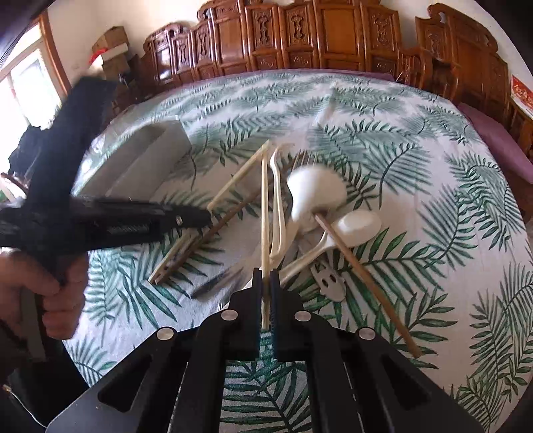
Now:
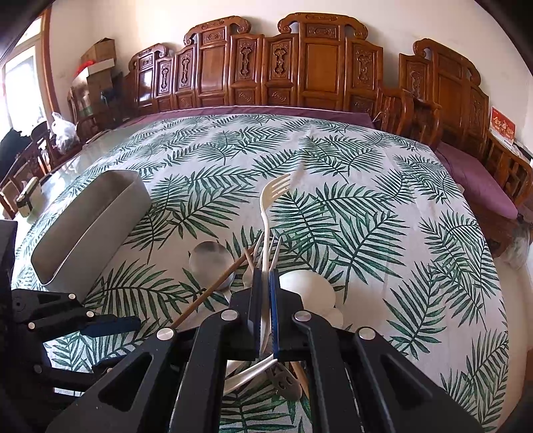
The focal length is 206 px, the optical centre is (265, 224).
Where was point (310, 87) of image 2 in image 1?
[331, 50]
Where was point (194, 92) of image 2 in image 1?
[215, 63]
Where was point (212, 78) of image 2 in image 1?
[231, 48]
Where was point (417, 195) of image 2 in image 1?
[439, 135]
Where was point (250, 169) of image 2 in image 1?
[283, 112]
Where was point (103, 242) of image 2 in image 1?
[147, 177]
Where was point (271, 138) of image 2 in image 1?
[299, 89]
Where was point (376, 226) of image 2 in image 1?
[403, 153]
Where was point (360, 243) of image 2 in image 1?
[389, 164]
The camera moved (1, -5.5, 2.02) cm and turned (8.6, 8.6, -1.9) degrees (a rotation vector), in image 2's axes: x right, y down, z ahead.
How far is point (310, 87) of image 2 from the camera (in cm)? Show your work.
In image 1: (331, 50)
Lens distortion: too large to triangulate
Depth ≈ 95.2 cm
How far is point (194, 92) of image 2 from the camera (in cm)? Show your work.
In image 1: (215, 63)
Lens distortion: too large to triangulate
Depth ≈ 116.9 cm
